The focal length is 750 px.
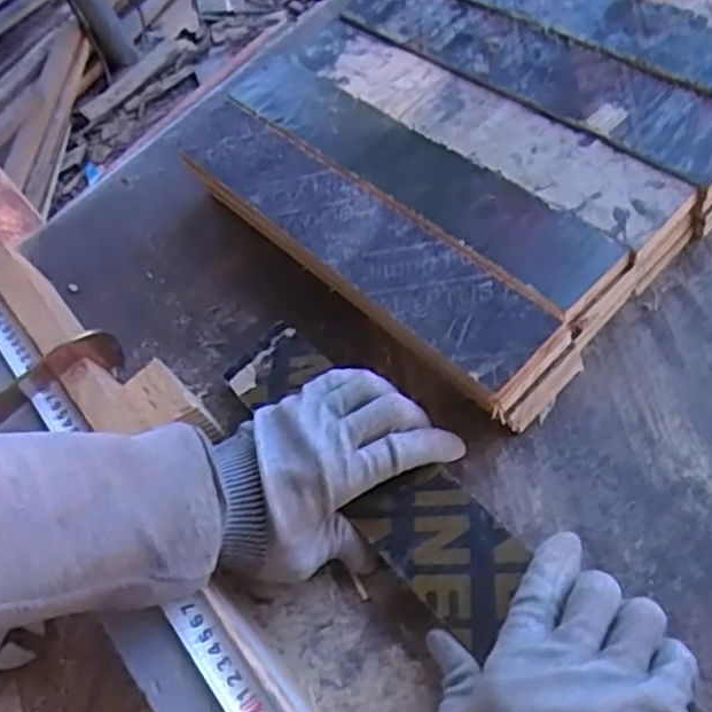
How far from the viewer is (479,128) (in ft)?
1.802

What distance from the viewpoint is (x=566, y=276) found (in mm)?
460

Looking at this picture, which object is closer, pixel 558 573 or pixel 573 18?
pixel 558 573

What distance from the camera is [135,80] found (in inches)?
70.44

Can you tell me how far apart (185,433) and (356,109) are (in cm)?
30.5

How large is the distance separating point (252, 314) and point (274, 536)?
0.230 meters

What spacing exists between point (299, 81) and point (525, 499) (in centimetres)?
39.3

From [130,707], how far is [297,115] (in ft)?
1.541

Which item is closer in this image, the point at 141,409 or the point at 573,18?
the point at 141,409

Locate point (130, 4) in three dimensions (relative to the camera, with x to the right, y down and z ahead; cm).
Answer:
(-56.4, -88.0, 189.1)

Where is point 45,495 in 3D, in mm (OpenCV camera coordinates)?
(-151, 68, 373)

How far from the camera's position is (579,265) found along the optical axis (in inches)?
18.20

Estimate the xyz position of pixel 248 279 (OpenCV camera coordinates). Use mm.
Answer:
(-89, -63, 625)

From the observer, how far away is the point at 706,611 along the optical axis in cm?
40.0

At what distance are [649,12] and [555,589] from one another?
16.49 inches

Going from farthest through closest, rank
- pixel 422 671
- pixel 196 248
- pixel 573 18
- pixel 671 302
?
pixel 196 248 → pixel 573 18 → pixel 671 302 → pixel 422 671

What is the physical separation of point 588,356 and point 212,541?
265mm

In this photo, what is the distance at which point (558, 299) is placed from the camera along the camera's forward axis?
17.85 inches

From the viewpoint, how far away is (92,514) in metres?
0.384

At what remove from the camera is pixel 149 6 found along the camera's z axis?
193.6 centimetres

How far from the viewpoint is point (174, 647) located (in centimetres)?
41.8

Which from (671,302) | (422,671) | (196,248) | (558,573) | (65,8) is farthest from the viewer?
(65,8)

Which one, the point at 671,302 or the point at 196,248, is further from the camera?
the point at 196,248
